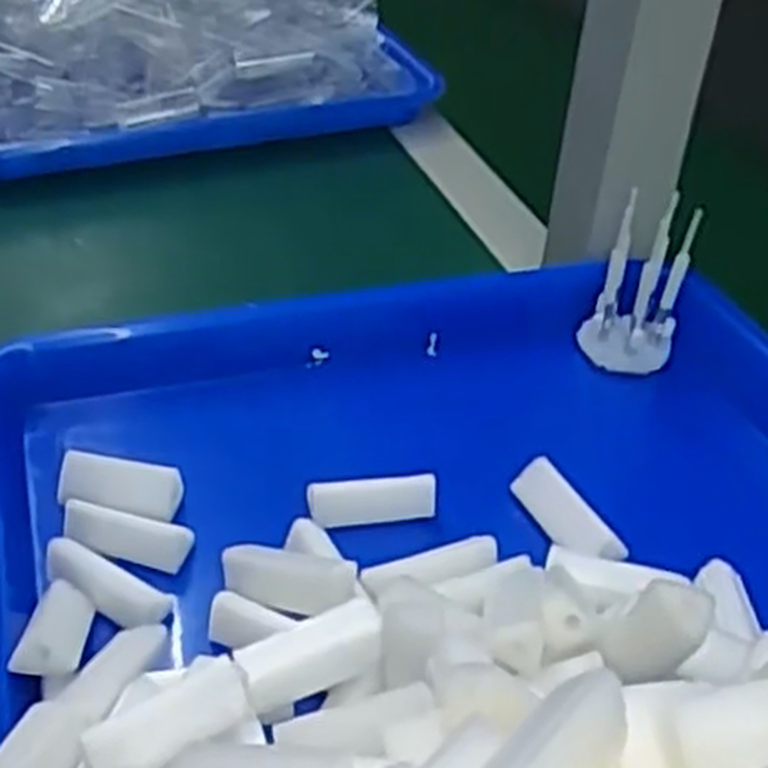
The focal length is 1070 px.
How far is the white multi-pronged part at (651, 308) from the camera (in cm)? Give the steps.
Edge pixels: (675, 192), (634, 378)
Physical span ≈ 8.2 cm
Span in pixels = √((675 - 634)² + (378 - 192)²) = 190 px
Distance from the camera = focal length · physical span / span in pixels = 1070 · 8.2 / 190 = 46.2 cm
